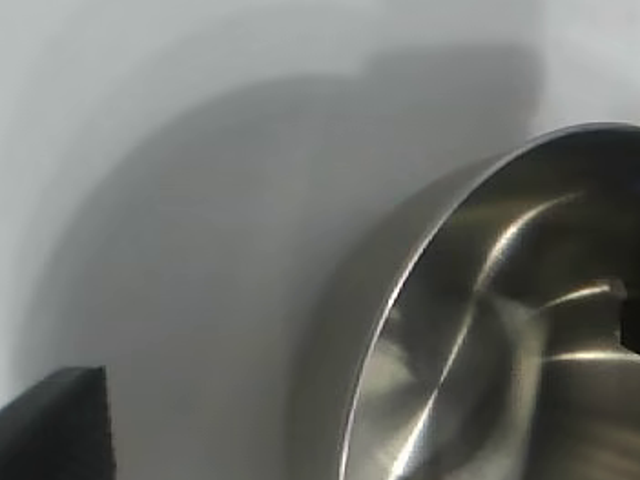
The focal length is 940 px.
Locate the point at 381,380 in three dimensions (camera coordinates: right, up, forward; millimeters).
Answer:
(23, -53, 359)

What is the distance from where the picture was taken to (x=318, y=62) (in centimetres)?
34.6

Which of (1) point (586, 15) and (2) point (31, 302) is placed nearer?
(2) point (31, 302)

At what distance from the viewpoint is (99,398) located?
12.3cm

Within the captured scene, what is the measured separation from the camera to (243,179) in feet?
1.10

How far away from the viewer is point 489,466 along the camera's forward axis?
15.08 inches

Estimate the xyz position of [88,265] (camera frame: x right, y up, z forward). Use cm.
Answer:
(-7.3, -0.8, 30.9)

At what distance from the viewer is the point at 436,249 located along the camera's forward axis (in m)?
0.36

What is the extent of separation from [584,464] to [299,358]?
124 mm

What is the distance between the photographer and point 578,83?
411mm

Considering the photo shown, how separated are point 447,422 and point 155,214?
0.468 feet

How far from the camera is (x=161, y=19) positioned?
31.5 cm

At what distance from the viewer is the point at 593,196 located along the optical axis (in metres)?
0.35

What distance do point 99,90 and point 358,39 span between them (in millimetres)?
99

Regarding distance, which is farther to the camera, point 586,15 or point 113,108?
point 586,15

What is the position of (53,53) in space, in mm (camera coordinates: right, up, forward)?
(-81, 57, 299)

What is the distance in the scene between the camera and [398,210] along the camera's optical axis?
358mm

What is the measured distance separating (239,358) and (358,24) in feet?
0.42

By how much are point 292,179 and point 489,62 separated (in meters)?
0.10

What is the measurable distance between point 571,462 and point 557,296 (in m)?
0.07
